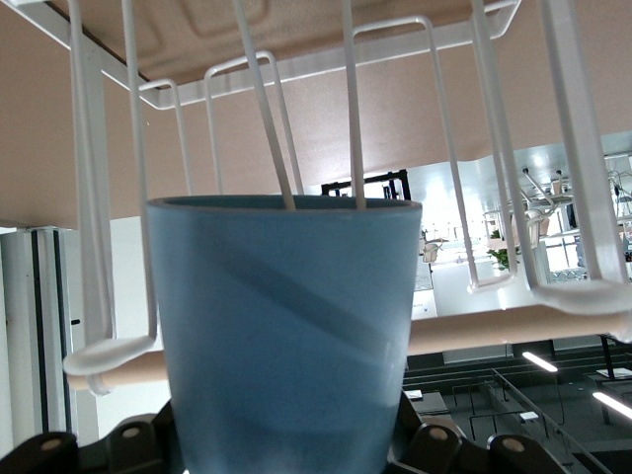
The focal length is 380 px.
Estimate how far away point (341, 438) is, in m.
0.09
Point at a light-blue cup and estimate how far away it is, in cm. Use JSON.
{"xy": [286, 305], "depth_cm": 7.8}
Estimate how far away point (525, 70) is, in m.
0.30
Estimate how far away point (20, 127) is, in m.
0.28
